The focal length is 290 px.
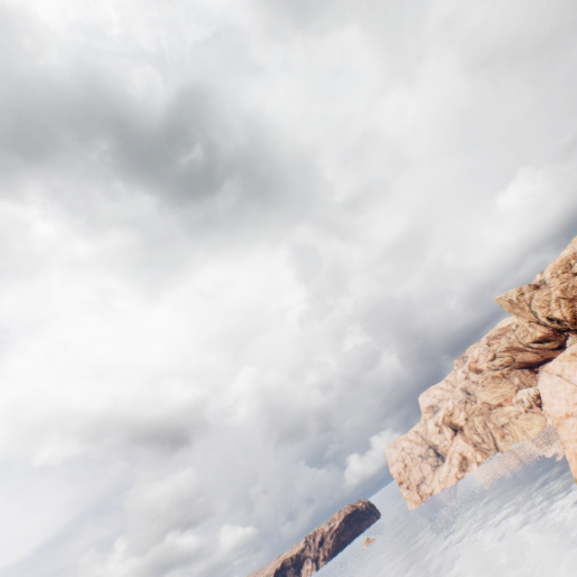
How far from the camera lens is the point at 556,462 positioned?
74312 millimetres

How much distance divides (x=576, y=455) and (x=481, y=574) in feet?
106

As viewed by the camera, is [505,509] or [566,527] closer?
[566,527]

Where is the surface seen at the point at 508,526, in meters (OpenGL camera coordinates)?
(46.27, -49.87, -60.56)

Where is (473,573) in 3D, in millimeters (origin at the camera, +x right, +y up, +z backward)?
(33996, -52358, -52938)

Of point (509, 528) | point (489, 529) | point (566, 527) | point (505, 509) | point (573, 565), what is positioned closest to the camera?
point (573, 565)

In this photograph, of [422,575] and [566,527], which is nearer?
[566,527]

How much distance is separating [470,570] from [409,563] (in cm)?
3176

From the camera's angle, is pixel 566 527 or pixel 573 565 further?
pixel 566 527

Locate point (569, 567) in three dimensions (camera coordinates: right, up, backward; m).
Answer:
(37.90, -37.66, -38.94)

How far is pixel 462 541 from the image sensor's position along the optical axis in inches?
2712

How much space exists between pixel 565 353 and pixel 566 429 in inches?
394

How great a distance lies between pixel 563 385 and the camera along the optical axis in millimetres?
39562

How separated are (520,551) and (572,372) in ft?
117

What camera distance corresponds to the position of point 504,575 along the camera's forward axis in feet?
153

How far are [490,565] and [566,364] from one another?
41.0 metres

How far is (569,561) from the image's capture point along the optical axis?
40000mm

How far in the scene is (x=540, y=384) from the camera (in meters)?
43.0

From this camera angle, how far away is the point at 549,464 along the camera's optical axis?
76438mm

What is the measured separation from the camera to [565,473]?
65125 millimetres

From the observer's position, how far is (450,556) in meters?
65.7

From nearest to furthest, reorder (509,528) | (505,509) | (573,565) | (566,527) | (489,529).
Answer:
(573,565), (566,527), (509,528), (489,529), (505,509)

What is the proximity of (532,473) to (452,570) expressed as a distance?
38.7 metres
